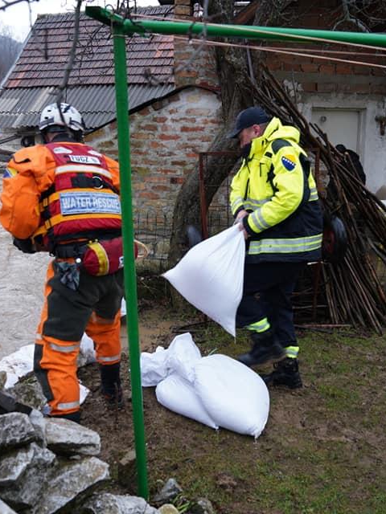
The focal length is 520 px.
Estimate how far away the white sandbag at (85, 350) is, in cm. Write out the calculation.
Edge pixels: (83, 333), (83, 366)
Actual size ≈ 25.4 cm
Size in pixels = 366 − 333 = 33 px
Depth = focal length × actual size ÷ size in pixels = 520 × 25.4 ÷ 33 = 400.2 cm
